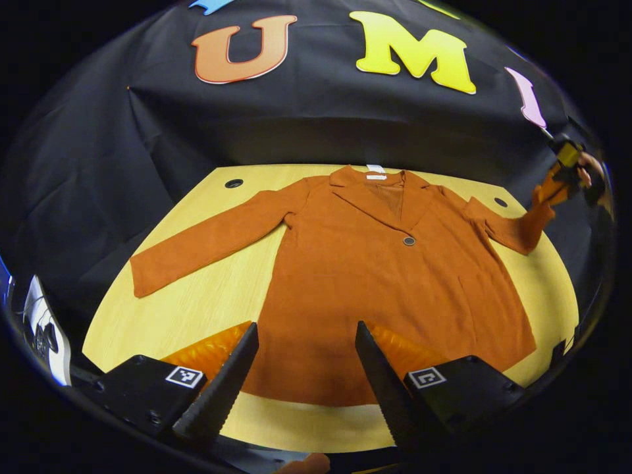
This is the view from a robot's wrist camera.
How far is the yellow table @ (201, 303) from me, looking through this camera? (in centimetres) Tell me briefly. It's roughly 27.0 cm from the lens.
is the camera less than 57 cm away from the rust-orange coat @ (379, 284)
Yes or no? yes
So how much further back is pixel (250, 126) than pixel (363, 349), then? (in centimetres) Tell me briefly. 40.6 cm farther.
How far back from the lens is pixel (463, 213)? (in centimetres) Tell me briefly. 40.3 cm or so.
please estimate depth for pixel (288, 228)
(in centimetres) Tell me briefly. Around 39.8 cm.
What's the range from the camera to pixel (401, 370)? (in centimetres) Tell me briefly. Pixel (401, 370) sits about 7.6 cm away.
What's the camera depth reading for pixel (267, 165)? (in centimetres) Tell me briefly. The camera is 64.7 cm from pixel (267, 165).
